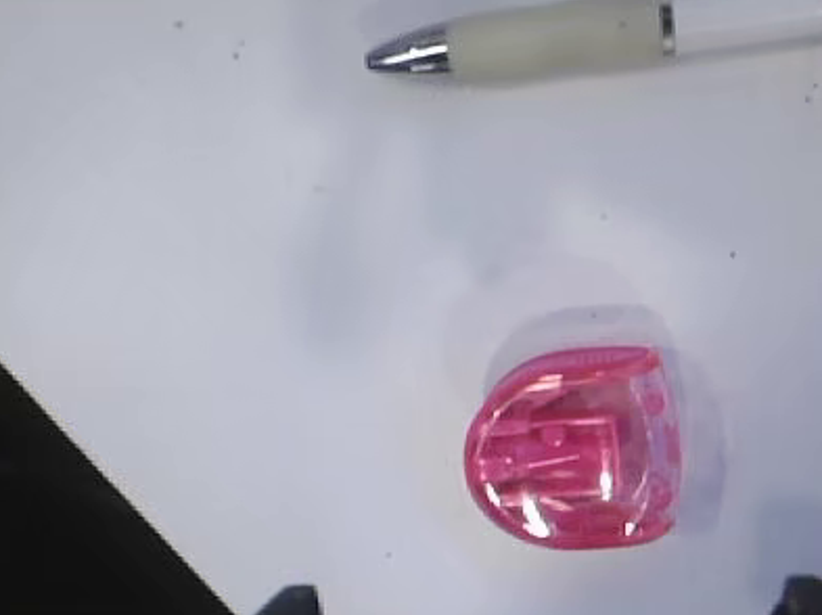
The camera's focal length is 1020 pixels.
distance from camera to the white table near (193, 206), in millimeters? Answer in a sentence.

The range from the camera to the white table near (193, 206) is 206 mm.

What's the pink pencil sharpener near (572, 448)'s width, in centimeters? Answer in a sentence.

Side to side, the width of the pink pencil sharpener near (572, 448) is about 4.0 cm.

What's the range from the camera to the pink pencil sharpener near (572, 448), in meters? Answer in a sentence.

In camera coordinates, the pink pencil sharpener near (572, 448) has a depth of 0.191 m.

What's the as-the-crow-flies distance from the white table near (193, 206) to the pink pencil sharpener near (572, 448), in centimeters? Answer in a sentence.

The straight-line distance between the white table near (193, 206) and the pink pencil sharpener near (572, 448) is 9.0 cm.

